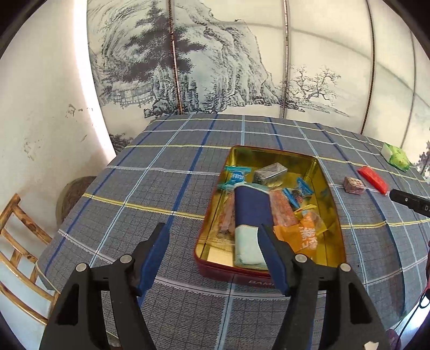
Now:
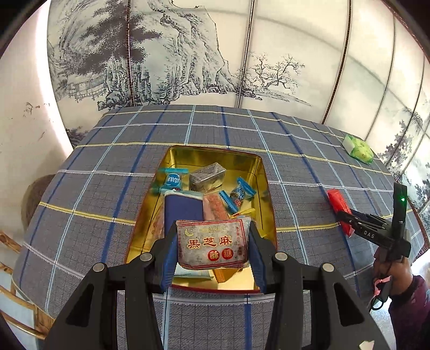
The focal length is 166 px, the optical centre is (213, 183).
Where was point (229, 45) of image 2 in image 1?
[270, 58]
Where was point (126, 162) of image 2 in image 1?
[183, 161]
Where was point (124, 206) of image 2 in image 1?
[184, 200]
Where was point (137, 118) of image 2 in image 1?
[188, 124]
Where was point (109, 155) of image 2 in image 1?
[164, 155]
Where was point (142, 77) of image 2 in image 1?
[190, 87]
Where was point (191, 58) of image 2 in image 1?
[237, 70]
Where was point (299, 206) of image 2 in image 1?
[350, 206]
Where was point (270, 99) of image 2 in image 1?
[312, 110]
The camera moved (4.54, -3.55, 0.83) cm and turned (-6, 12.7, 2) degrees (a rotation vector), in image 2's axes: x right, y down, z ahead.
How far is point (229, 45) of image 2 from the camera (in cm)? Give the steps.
Same point in image 1: (270, 58)
Lens distortion: too large to triangulate
Estimated depth ≈ 50.2 cm
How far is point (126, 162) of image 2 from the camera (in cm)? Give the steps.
Same point in image 1: (183, 161)
Lens distortion: too large to triangulate
Estimated depth ≈ 33.1 cm
